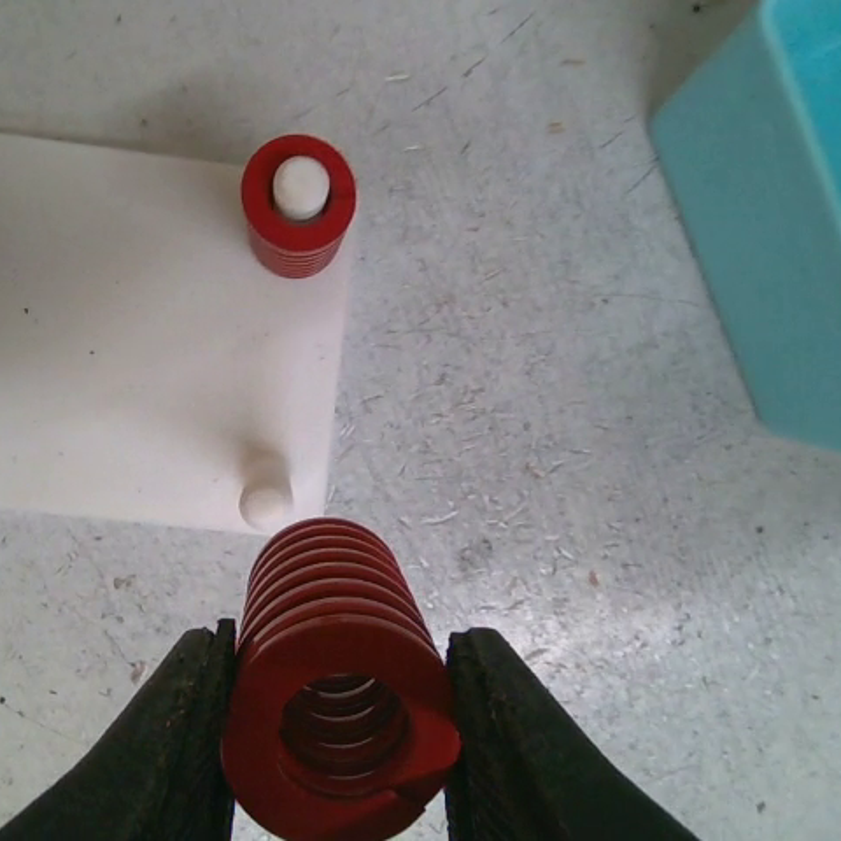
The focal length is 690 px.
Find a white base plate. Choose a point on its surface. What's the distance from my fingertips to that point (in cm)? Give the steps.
Where the fingertips would meet: pixel (350, 669), depth: about 9.5 cm
White base plate: pixel (98, 346), depth: about 22.3 cm
Forward = object depth - fingertip depth = 22.3 - 9.5 = 12.8 cm
Right of the fingertips: about -8.1 cm
Down from the fingertips: about -6.1 cm
Distance = sqrt(forward^2 + right^2 + down^2) = sqrt(12.8^2 + (-8.1)^2 + (-6.1)^2) = 16.3 cm
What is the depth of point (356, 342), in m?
0.243
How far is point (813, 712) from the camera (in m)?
0.268
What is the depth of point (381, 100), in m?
0.238
